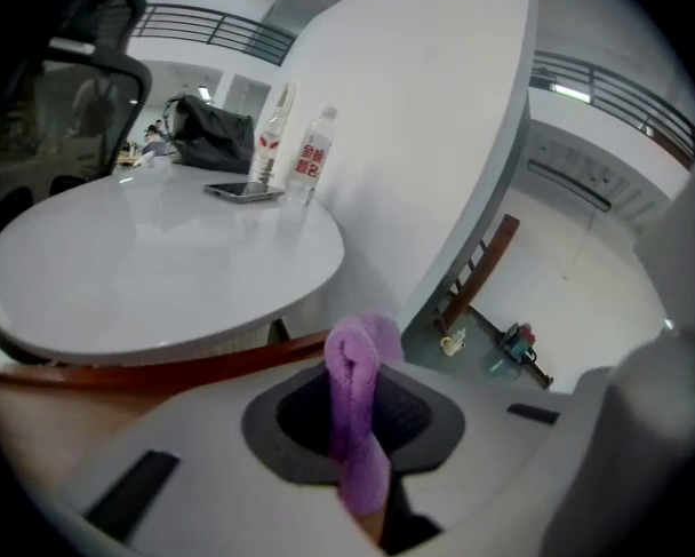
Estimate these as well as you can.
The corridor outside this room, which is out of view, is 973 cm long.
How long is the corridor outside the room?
The corridor is 973 cm long.

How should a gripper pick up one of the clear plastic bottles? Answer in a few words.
Gently, around its middle, kept upright

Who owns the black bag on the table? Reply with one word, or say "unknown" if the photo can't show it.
Unknown

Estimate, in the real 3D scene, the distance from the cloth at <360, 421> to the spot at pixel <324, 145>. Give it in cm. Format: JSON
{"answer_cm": 42.5}

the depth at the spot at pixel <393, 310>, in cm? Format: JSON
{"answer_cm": 34.3}

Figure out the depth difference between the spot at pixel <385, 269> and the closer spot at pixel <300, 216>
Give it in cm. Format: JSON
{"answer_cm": 8.9}

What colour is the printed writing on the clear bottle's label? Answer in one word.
Red

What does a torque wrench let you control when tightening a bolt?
It lets you control how much turning force is applied to the bolt.

